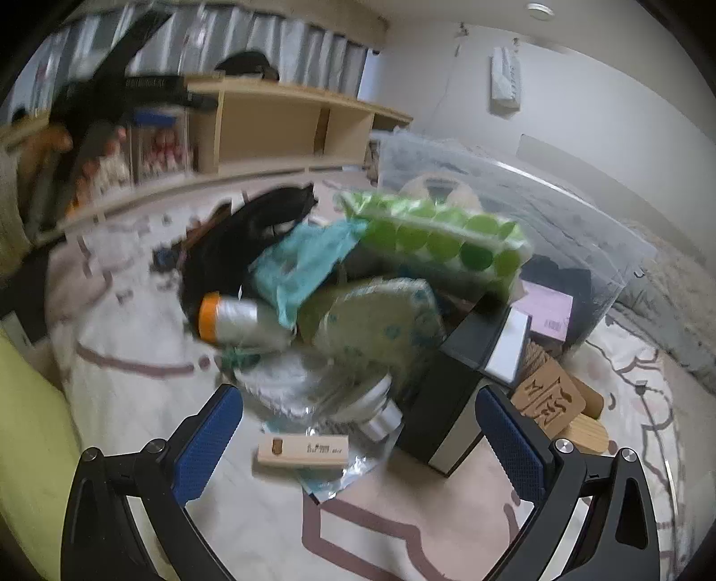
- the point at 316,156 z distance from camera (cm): 110.2
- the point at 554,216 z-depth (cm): 22.0
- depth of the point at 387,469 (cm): 16.6
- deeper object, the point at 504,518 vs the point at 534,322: point at 534,322
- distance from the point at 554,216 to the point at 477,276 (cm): 13.5
